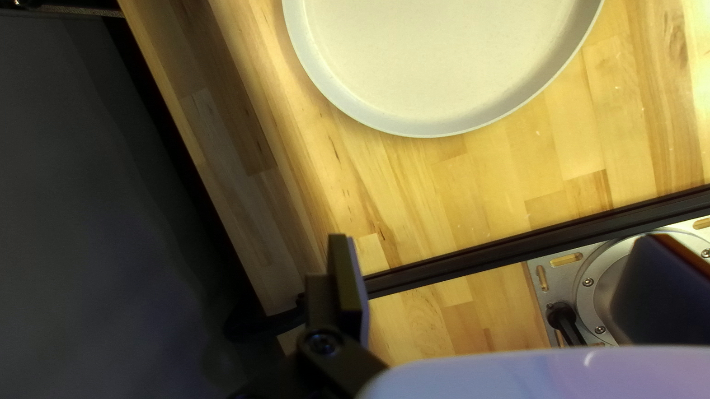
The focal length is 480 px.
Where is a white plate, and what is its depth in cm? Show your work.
Location: (427, 67)
Edges: (304, 68), (562, 68)
Span in the image = 562 − 304 = 258 px
Actual span ≈ 21.3 cm
Distance from the camera = focal length × actual span / span in the image = 480 × 21.3 / 258 = 39.6 cm
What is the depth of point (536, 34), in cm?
39.3
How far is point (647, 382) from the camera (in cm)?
7.2
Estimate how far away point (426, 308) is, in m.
0.514
